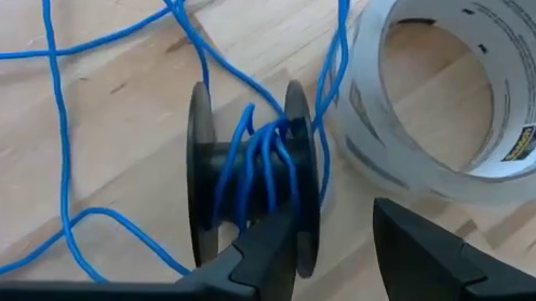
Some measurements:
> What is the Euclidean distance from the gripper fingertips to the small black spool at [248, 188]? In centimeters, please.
2.7 cm
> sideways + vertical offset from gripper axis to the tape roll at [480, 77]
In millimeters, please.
80 mm to the right, 32 mm up
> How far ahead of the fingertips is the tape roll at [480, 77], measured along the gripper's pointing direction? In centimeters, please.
8.0 cm
